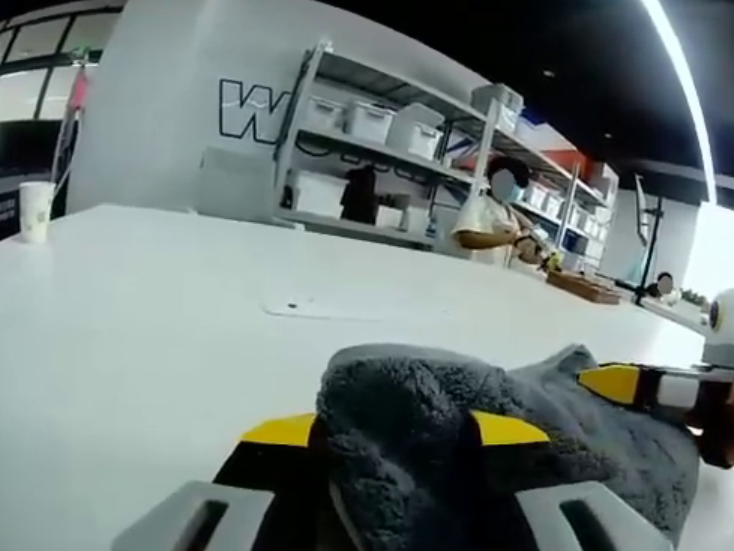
Find the real distance, not the image one, between point (323, 32) and point (415, 54).
Answer: ~3.0 feet
Straight-line distance, point (371, 188) to point (401, 192)?
Answer: About 1.9 feet.
What's the distance from my viewpoint to point (536, 155)?
Answer: Close to 8.7 feet.
Say whether point (177, 201) is located less than 4 feet from the camera that shot this. Write 1 for yes and 0 for no.
Answer: 0
please estimate depth for point (371, 188)
Answer: The camera is 7.9 feet from point (371, 188).
How far does the camera sit from point (401, 192)?
Answer: Roughly 9.5 feet from the viewpoint.
What is the true 3D distance from point (581, 189) to point (177, 201)?
Answer: Close to 14.2 feet.
Which is more close to camera, point (323, 32) or point (415, 54)?
Answer: Point (323, 32), I think.
